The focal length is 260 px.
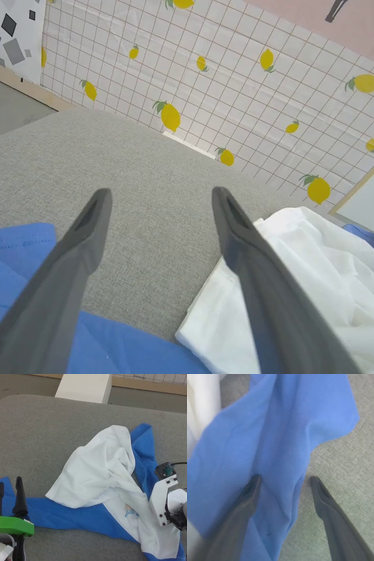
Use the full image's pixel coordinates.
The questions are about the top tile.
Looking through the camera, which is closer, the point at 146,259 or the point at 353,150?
the point at 146,259

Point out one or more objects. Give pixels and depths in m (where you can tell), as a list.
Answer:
- white cloth [318, 270]
- lemon-print partition [235, 78]: 0.817 m

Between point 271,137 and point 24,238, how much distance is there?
833mm

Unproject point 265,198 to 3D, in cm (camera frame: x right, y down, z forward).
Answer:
(11.4, 1.7, 39.9)

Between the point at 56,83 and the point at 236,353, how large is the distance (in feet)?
3.523

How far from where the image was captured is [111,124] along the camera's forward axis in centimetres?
40.4

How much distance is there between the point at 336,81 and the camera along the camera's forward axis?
0.770 metres

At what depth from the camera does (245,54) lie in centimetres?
77.8

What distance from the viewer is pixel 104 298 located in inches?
7.22

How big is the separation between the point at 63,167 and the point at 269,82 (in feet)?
2.365

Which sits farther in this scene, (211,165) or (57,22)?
(57,22)

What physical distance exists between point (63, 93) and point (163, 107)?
0.418 metres

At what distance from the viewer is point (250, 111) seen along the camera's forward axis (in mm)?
858

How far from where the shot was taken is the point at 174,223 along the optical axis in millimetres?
273

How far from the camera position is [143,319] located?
185 millimetres

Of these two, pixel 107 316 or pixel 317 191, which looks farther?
pixel 317 191

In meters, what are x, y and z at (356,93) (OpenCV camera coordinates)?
(0.477, -0.267, 0.775)

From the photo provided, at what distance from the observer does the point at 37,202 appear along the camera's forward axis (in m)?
0.223
